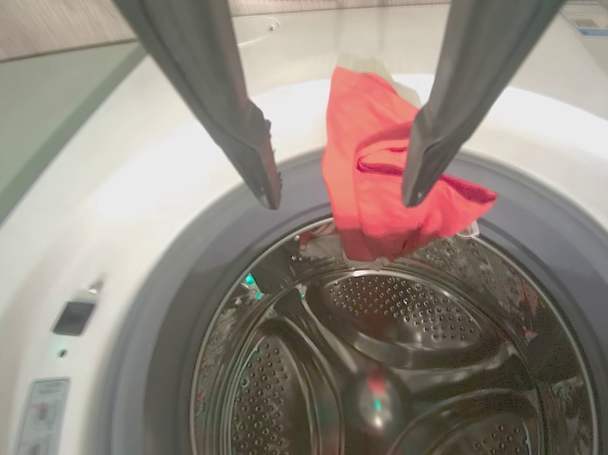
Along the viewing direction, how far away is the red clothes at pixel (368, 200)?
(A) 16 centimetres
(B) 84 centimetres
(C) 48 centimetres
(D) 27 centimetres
(D)
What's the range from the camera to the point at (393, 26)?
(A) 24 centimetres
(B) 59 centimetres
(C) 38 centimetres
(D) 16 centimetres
(C)
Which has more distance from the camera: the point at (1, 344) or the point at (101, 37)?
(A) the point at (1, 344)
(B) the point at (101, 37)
(B)
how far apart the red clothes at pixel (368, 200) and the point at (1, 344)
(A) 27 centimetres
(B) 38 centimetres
(A)
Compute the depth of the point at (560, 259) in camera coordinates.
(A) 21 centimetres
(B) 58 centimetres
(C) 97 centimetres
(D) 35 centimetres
(A)
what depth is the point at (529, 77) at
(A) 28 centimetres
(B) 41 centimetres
(A)
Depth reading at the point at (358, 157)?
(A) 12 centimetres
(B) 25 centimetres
(B)
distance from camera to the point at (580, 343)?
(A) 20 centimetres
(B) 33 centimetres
(A)
